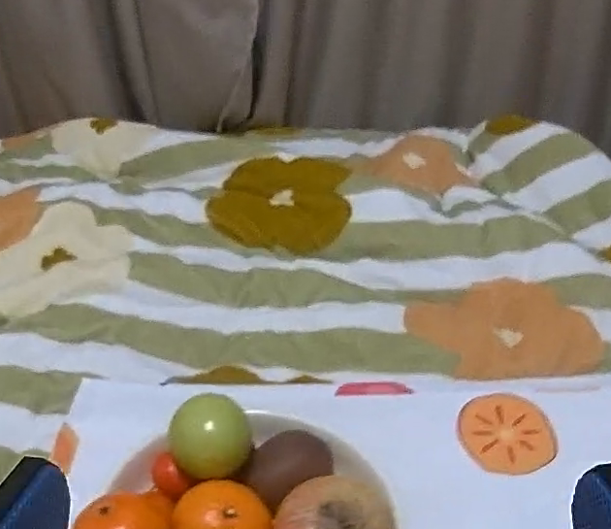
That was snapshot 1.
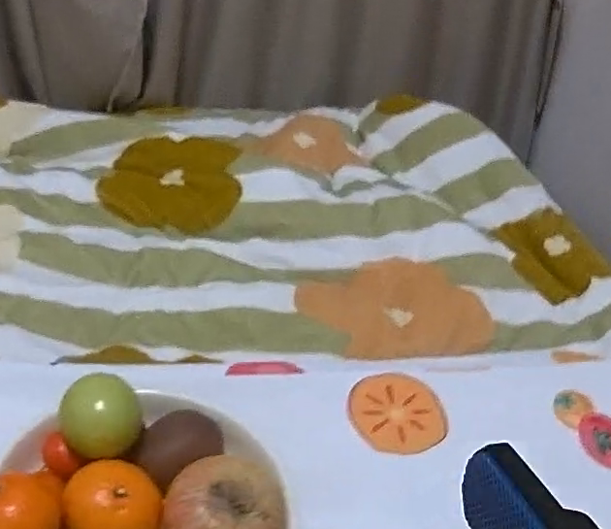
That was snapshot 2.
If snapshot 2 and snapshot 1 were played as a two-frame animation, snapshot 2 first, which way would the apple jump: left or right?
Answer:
right
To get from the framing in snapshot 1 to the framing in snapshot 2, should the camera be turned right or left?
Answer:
right
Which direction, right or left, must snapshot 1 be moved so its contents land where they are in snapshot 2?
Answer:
left
